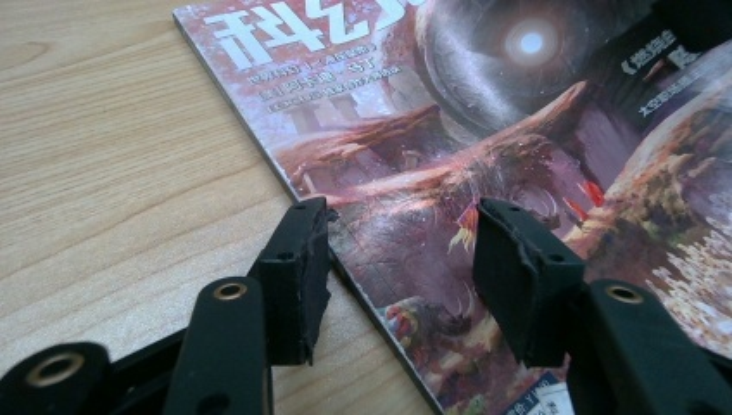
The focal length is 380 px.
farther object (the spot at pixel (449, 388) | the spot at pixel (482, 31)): spot at pixel (482, 31)
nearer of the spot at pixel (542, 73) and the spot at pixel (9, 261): spot at pixel (9, 261)
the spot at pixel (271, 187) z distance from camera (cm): 12.4
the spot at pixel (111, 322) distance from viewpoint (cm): 9.3
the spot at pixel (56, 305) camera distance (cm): 9.4
